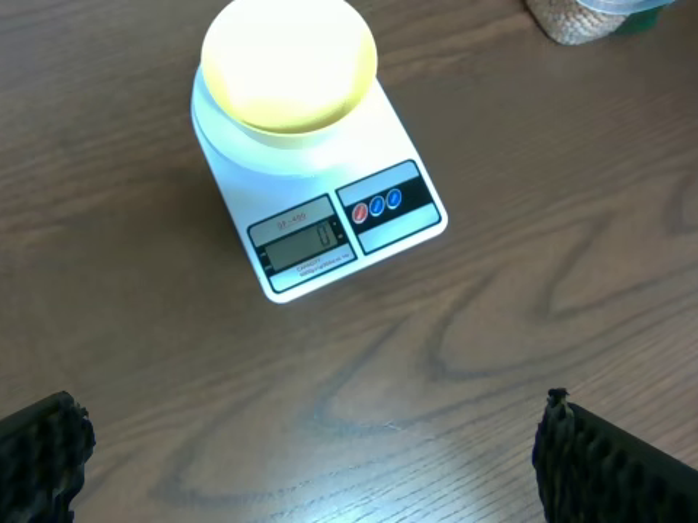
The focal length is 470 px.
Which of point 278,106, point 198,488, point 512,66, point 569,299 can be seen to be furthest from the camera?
point 512,66

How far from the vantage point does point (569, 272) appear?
1.252 ft

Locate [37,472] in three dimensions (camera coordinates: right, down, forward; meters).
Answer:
(-0.053, 0.036, 0.076)

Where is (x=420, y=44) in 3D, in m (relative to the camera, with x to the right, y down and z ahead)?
(0.063, -0.194, 0.424)

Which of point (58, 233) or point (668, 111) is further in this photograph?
point (668, 111)

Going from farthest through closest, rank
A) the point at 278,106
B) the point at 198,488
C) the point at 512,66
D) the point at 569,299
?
the point at 512,66 → the point at 569,299 → the point at 278,106 → the point at 198,488

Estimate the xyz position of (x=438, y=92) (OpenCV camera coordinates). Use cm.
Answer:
(7.6, -14.6, 41.3)

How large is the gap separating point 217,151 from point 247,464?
229mm

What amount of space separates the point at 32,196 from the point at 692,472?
1.406 feet

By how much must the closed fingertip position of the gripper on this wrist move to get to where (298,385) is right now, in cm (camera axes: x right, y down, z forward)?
(-3.0, 5.7, 24.8)

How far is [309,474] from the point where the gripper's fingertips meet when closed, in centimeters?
26.2

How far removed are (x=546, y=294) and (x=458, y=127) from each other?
0.507 ft

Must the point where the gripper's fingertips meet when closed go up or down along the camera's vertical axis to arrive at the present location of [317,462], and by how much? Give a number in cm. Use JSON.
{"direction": "down", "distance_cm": 10.8}

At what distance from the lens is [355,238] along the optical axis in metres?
0.357

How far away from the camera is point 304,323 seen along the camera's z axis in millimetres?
355

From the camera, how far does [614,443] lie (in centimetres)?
7.7

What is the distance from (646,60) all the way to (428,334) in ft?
1.060

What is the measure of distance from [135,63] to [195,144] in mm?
97

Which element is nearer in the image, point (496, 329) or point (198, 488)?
point (198, 488)

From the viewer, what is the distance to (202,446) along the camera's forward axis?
0.327 m

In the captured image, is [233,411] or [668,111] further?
[668,111]

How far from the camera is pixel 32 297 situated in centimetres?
34.2

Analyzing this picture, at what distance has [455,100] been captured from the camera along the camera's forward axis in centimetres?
41.2

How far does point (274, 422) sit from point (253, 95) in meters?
0.241

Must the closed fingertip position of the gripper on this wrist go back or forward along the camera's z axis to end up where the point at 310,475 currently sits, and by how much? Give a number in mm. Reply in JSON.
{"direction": "forward", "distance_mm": 234}

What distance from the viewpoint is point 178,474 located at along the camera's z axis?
1.055ft

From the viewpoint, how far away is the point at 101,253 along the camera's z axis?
355mm
